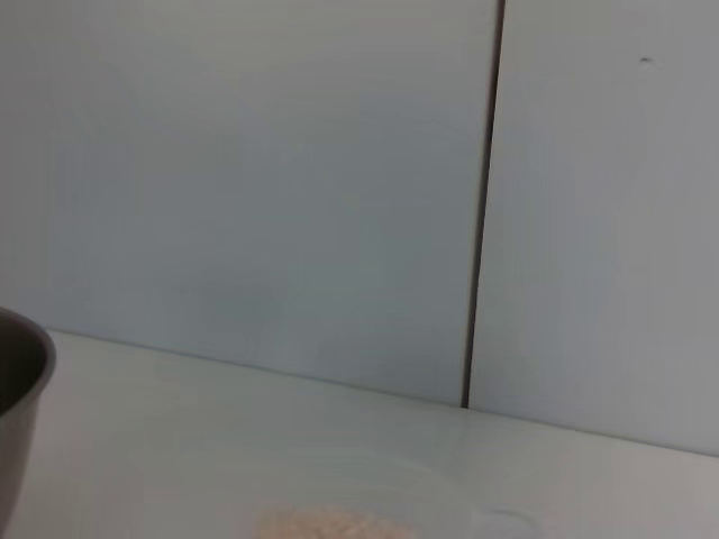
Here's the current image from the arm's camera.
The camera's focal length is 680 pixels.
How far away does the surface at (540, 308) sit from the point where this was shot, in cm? About 38.5 cm
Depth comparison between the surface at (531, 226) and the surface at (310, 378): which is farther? The surface at (310, 378)
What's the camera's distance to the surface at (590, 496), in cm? About 32.9 cm
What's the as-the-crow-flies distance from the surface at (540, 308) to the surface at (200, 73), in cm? About 25.6 cm
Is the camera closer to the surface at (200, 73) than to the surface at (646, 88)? No
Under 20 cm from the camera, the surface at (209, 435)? No
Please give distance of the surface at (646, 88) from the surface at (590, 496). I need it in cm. About 20.4 cm
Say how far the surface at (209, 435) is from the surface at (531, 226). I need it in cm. About 20.9 cm
